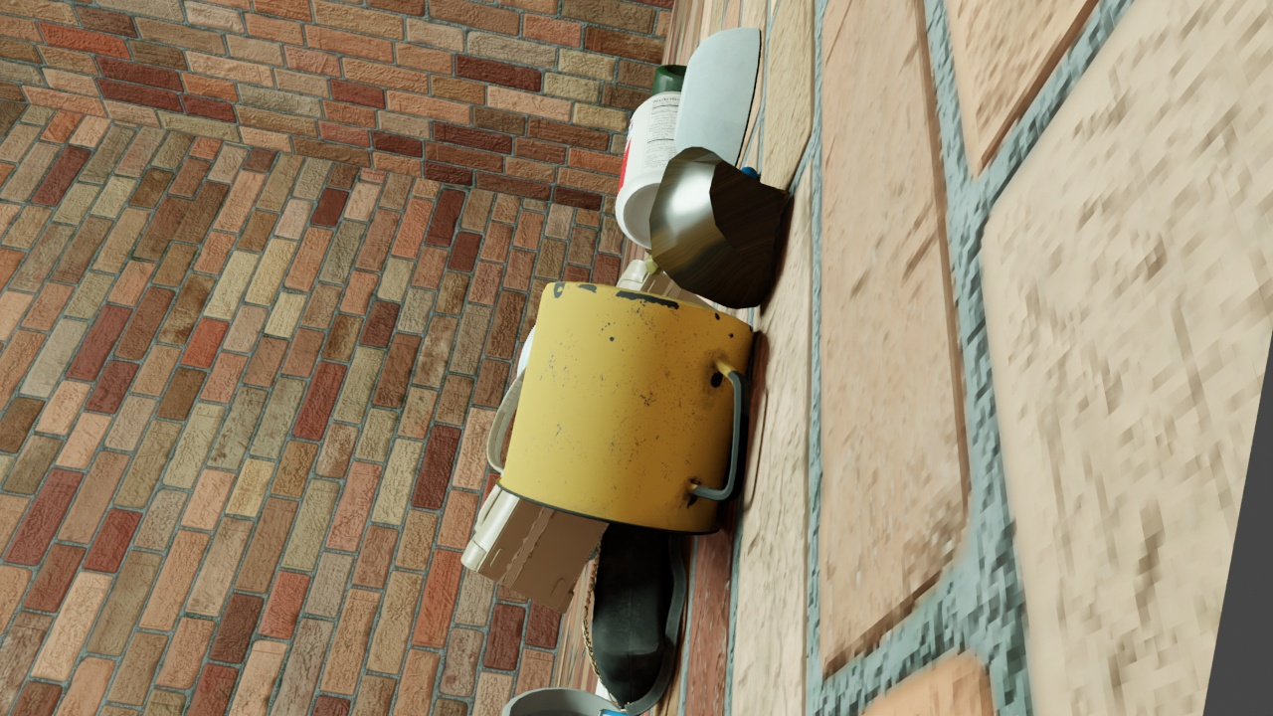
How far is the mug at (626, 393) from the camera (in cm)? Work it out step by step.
Opposite edges: (655, 295), (607, 521)
Real size ≈ 10.1 cm
Apparent size = √((655 - 607)² + (521 - 295)²) = 231 px
Focal length ≈ 910 px
Depth = focal length × real size / apparent size = 910 × 10.1 / 231 = 39.8 cm
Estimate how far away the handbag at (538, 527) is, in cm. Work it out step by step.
Opposite edges: (649, 259), (495, 581)
Real size ≈ 21.5 cm
Apparent size = √((649 - 495)² + (581 - 259)²) = 357 px
Depth = focal length × real size / apparent size = 910 × 21.5 / 357 = 54.8 cm
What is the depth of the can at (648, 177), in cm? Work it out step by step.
Opposite edges: (661, 93), (634, 243)
Real size ≈ 11.7 cm
Apparent size = √((661 - 634)² + (243 - 93)²) = 152 px
Depth = focal length × real size / apparent size = 910 × 11.7 / 152 = 70.0 cm
